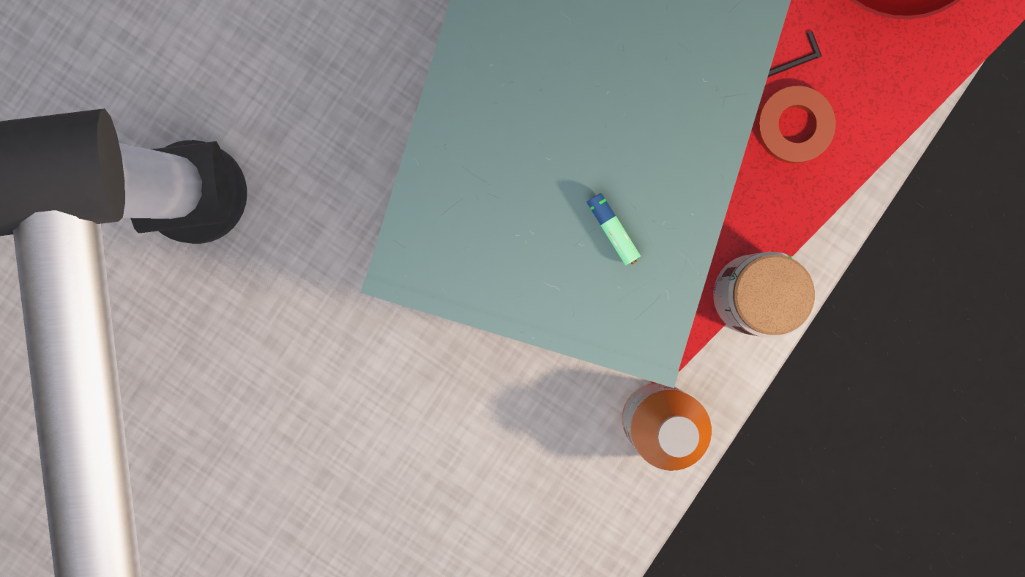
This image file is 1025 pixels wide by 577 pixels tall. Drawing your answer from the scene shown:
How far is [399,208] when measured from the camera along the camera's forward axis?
3.573 feet

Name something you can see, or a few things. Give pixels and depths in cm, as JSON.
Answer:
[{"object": "hex key", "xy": [801, 59], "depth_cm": 155.8}]

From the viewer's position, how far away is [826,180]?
1.563m

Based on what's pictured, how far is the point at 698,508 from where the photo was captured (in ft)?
8.028

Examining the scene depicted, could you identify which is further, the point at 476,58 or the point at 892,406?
the point at 892,406

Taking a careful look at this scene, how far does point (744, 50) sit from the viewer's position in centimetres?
108.9

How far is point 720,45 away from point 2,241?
0.737 metres

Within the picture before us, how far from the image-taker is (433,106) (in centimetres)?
108.9

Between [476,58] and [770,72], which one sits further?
[770,72]

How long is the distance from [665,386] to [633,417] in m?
0.063

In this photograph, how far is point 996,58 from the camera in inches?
96.38

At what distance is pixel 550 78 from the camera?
1089 mm

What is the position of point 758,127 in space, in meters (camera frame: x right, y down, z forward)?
(0.206, -0.135, 1.550)

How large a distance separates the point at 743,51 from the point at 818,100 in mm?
470

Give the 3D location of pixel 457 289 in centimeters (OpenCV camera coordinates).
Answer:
(-3.2, 0.1, 108.9)

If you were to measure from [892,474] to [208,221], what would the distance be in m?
1.269

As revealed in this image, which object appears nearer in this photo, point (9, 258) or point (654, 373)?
point (654, 373)

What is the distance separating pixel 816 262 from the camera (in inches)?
61.58
